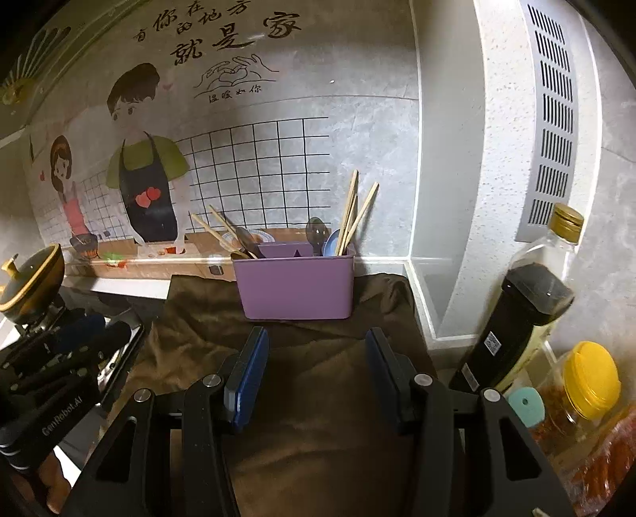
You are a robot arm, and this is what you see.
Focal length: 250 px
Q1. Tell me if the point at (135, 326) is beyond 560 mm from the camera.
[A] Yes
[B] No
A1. B

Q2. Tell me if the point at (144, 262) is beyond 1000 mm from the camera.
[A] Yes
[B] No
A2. B

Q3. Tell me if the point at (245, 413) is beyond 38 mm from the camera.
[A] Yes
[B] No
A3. A

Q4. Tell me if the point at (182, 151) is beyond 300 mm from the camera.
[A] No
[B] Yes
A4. B

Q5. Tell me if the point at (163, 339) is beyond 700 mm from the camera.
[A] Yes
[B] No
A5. B

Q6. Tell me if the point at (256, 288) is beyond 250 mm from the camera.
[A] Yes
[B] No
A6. A

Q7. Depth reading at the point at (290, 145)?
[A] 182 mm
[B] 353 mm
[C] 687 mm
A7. B

